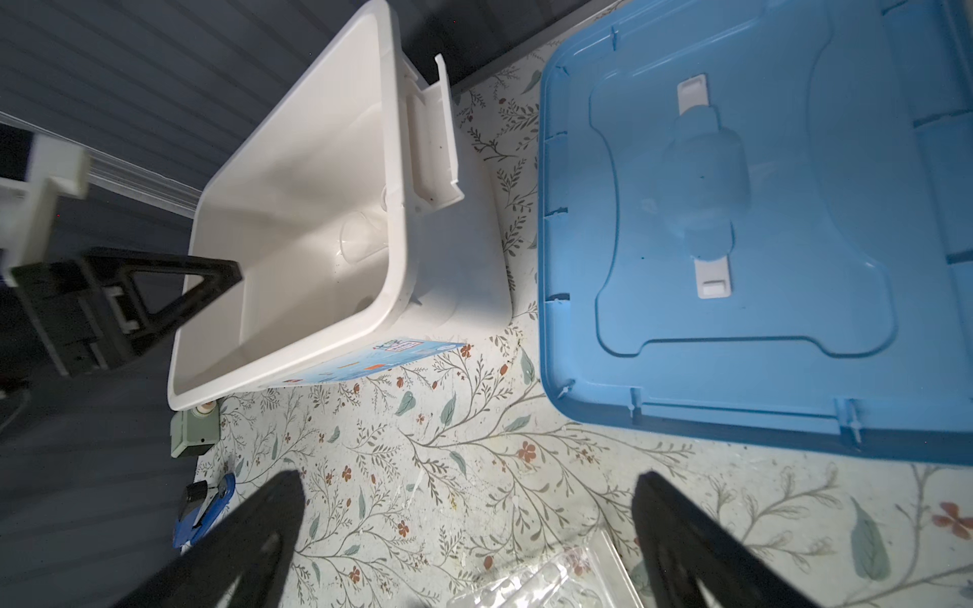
Would someone who claims the blue lid at (758, 136) lies left of the image centre be mistaken? yes
If this photo were cut into a left photo and a right photo, which one, left or right, would the blue lid at (758, 136) mostly fit into? right
